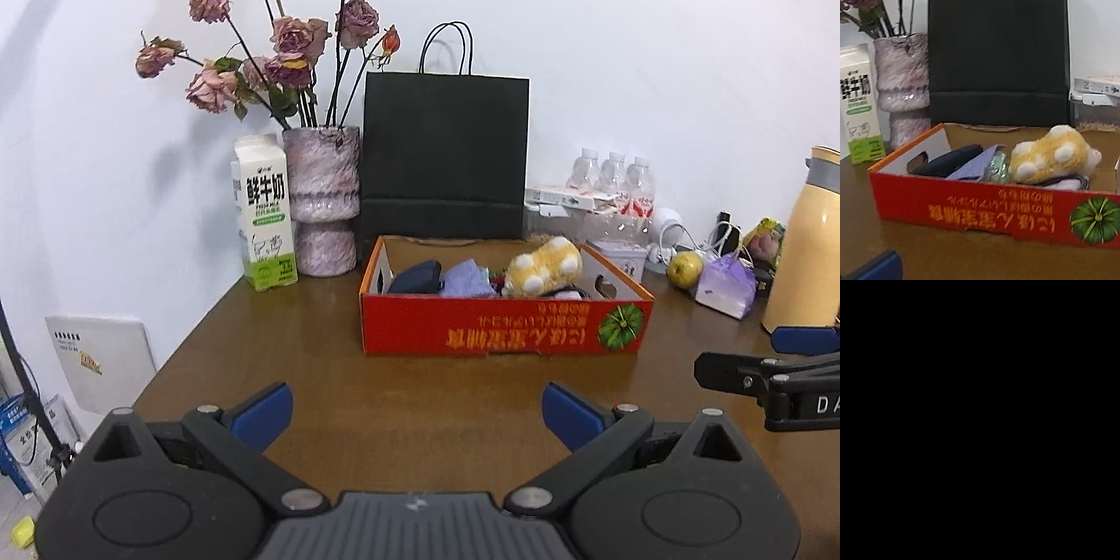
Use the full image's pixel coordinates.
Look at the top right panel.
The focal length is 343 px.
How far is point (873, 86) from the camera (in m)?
0.62
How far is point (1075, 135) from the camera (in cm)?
42.1
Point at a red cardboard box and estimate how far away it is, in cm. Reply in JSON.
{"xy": [1005, 210], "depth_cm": 37.8}
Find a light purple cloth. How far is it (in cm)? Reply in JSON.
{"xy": [975, 169], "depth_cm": 45.1}
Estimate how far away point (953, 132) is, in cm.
61.0
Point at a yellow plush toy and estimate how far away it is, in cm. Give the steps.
Pixel: (1051, 155)
Edge pixels: (1051, 128), (1057, 176)
Span in the image = sqrt((1057 - 1051)**2 + (176 - 128)**2) = 48 px
Real span ~ 6.1 cm
Distance = focal length * real span / span in the image = 343 * 6.1 / 48 = 43.6 cm
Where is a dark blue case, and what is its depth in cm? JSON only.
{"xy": [947, 162], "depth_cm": 48.2}
